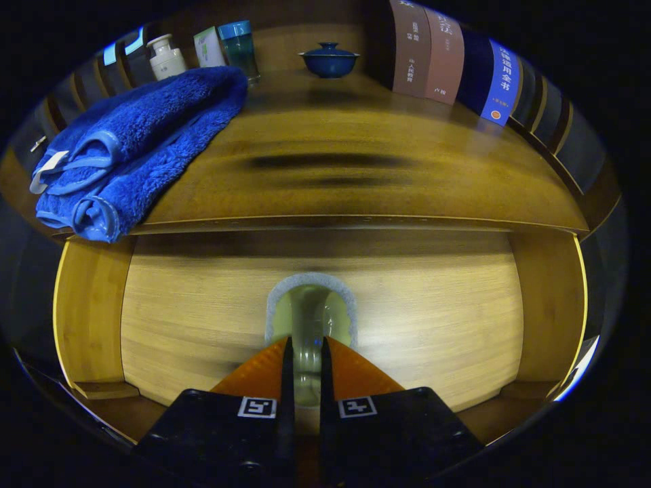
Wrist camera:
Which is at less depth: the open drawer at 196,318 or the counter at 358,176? The counter.
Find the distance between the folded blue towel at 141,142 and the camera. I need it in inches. 2.8 inches.
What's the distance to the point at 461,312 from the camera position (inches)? 7.3 inches.
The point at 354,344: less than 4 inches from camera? No.
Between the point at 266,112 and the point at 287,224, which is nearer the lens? The point at 287,224.
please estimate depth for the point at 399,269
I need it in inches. 8.1 inches.
